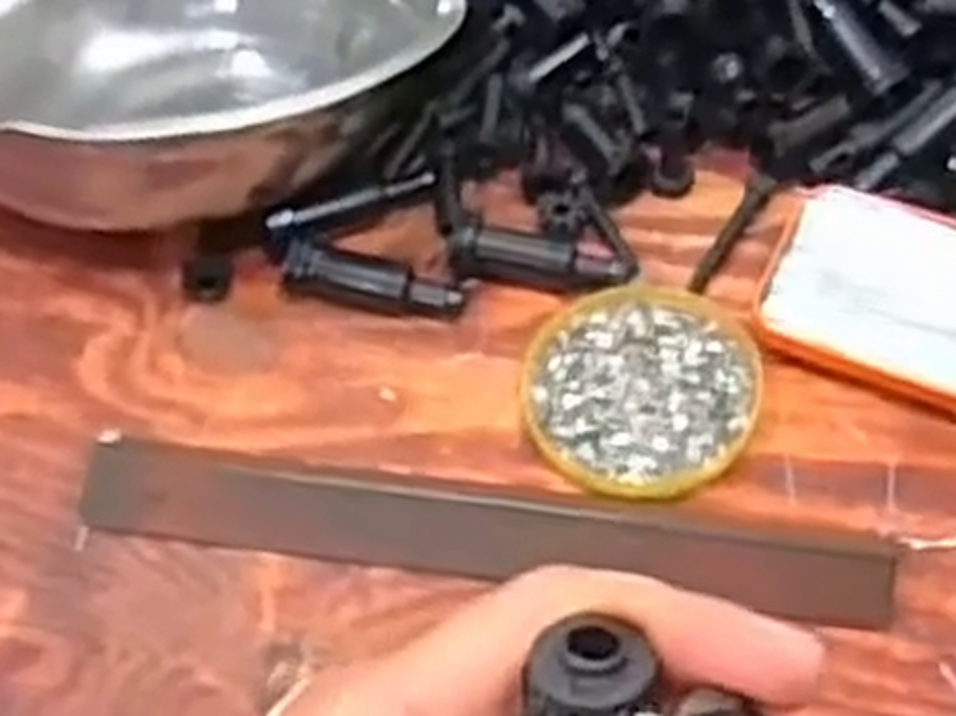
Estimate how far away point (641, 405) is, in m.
0.553
